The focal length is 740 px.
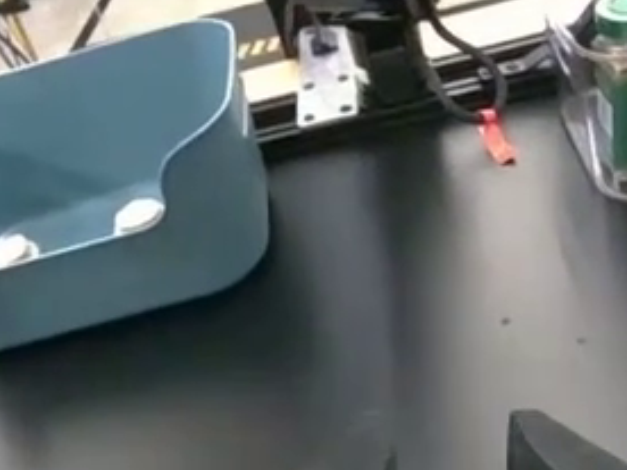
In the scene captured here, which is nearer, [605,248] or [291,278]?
[605,248]

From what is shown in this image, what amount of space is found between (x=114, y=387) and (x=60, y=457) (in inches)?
2.05

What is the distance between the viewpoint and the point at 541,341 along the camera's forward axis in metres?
0.385

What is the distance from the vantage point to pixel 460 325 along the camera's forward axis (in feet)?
1.350

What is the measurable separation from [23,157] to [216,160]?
0.773 feet

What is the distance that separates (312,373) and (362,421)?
0.049 metres

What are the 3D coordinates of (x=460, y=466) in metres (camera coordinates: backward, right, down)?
(-0.341, 0.071, 0.111)

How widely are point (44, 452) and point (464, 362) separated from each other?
248mm

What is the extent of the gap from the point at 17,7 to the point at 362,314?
2.666 ft

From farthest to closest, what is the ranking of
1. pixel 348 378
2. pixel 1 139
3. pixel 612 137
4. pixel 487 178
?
pixel 1 139 > pixel 487 178 > pixel 612 137 > pixel 348 378

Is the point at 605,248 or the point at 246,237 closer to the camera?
the point at 605,248

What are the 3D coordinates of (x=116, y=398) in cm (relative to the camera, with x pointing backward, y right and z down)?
(-44.7, -11.7, 9.9)

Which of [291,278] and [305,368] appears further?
[291,278]

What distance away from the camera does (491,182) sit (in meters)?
0.503

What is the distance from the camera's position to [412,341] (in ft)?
1.355

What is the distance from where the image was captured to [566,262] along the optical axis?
1.395ft

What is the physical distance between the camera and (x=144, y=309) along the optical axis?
1.595ft

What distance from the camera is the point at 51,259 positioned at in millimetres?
450

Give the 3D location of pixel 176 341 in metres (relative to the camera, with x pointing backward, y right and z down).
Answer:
(-0.471, -0.086, 0.068)

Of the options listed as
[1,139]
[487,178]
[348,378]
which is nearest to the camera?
[348,378]

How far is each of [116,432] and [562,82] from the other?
0.388 metres

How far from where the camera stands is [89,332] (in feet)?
1.649

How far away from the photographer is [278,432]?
391mm
